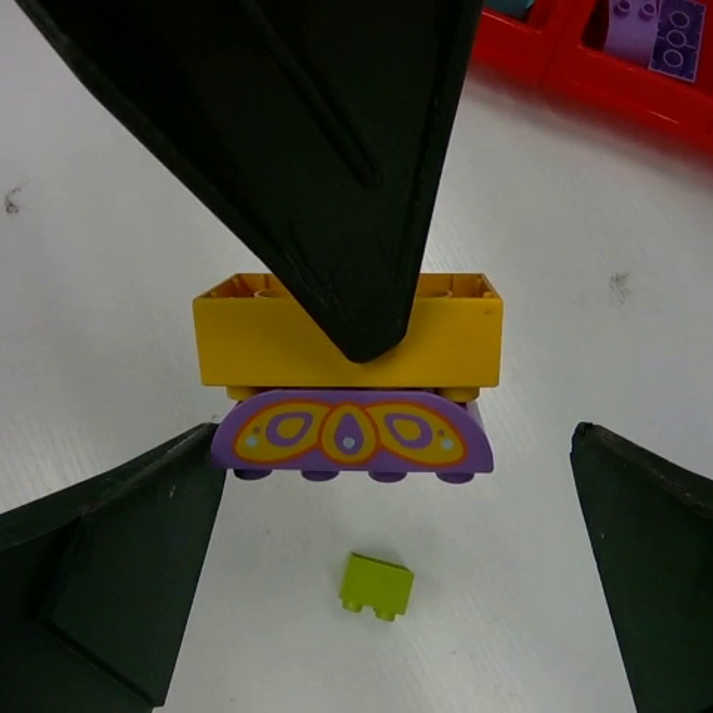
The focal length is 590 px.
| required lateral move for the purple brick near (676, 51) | right |
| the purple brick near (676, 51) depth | 366 mm |
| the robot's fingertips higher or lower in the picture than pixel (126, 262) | lower |
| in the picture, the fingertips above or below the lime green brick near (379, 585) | above |
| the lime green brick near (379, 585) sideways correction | 8 mm left |
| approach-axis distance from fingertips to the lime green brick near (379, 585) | 12 mm |
